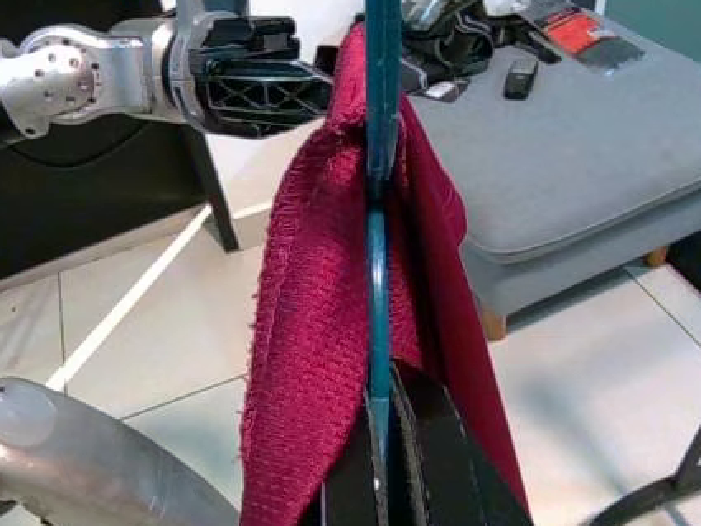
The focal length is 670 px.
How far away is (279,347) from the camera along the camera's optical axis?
0.095 meters

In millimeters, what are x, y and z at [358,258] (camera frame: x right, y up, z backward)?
(1, 1, -104)

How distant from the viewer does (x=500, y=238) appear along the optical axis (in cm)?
94.0

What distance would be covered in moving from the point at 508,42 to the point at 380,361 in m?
1.243

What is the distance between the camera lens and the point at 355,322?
97 mm

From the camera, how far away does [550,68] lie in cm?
114.2

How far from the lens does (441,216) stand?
11.4 cm

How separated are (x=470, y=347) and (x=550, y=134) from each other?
977mm

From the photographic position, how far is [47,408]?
1.555 feet

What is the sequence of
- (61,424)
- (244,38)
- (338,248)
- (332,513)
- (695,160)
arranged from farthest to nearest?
(695,160)
(61,424)
(244,38)
(338,248)
(332,513)

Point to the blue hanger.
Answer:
(381, 66)

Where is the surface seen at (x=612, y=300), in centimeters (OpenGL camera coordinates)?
(47.7, -7.0, -121.8)

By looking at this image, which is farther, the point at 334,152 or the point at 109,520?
the point at 109,520

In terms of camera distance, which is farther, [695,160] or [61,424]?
[695,160]

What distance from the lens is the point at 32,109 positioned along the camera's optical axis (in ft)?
1.271

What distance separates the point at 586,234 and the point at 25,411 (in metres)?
0.784

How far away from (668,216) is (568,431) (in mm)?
368

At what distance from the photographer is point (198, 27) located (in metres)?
0.368
